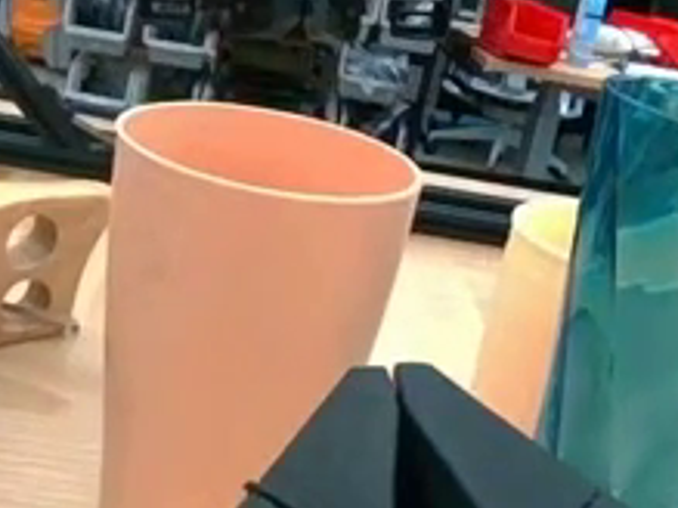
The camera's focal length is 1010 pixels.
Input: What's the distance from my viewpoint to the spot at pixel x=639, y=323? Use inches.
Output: Approx. 9.8 inches
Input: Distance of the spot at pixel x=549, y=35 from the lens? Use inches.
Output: Approx. 90.4 inches
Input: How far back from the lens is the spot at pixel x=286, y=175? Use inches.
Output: Approx. 11.1 inches
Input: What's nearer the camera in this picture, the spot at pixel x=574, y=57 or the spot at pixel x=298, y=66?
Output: The spot at pixel x=298, y=66
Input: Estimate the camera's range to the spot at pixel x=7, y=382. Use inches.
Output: Approx. 14.3 inches
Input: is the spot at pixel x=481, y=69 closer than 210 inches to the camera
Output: Yes
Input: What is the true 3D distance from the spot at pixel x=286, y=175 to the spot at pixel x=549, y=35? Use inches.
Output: Approx. 83.7 inches
